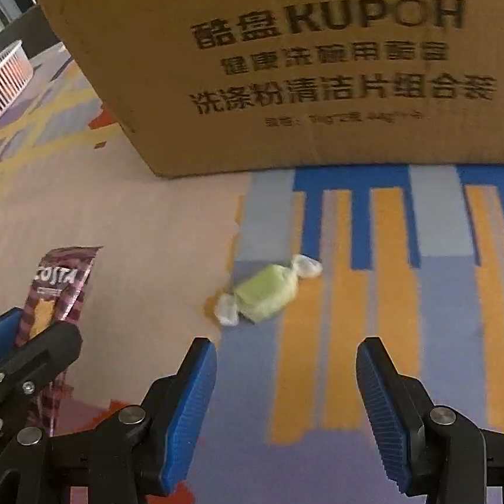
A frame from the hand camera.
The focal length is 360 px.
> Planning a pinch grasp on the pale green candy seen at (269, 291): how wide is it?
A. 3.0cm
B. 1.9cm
B. 1.9cm
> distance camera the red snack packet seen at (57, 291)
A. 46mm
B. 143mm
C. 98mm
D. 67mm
B. 143mm
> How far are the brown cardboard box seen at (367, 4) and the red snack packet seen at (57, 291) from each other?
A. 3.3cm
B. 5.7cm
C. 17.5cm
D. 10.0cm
C. 17.5cm
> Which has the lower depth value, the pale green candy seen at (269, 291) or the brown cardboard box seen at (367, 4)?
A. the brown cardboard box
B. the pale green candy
A. the brown cardboard box
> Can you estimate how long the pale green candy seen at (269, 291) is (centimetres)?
2.9cm.
